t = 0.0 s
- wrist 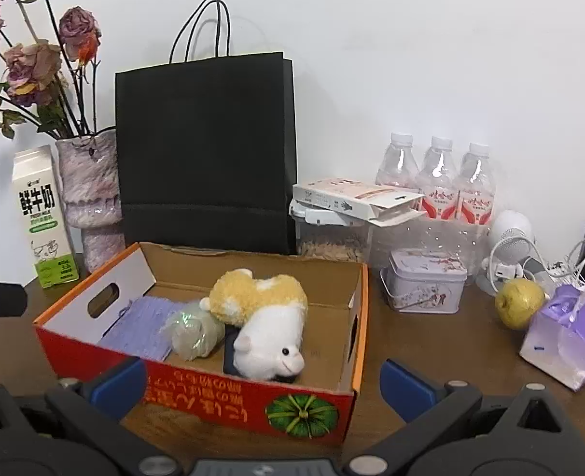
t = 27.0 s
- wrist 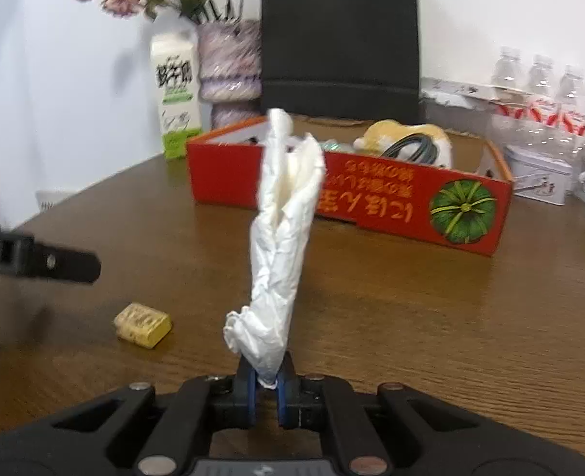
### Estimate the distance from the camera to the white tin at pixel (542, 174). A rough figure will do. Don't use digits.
Forty-two centimetres.

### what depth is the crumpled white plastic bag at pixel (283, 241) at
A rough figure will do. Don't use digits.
Ten centimetres.

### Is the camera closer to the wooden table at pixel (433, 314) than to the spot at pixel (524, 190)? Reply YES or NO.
YES.

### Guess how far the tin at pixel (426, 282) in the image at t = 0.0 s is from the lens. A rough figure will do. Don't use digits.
Forty-four centimetres.

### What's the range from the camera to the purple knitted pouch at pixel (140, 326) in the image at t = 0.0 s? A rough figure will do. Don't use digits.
Forty centimetres.

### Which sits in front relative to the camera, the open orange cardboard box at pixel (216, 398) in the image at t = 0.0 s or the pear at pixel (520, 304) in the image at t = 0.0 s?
The open orange cardboard box.

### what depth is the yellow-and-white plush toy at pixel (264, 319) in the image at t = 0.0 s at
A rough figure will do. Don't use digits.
Thirty-two centimetres.

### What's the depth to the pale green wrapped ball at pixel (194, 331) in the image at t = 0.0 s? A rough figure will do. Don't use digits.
Thirty-four centimetres.

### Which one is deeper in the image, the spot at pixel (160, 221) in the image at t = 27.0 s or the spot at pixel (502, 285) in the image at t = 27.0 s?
The spot at pixel (160, 221) in the image at t = 27.0 s.

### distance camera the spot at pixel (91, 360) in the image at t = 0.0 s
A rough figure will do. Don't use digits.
Twenty-eight centimetres.

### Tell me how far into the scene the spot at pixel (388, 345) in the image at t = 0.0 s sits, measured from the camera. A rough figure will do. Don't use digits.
Forty centimetres.

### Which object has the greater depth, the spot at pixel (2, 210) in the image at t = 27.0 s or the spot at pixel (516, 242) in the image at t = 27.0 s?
The spot at pixel (2, 210) in the image at t = 27.0 s.

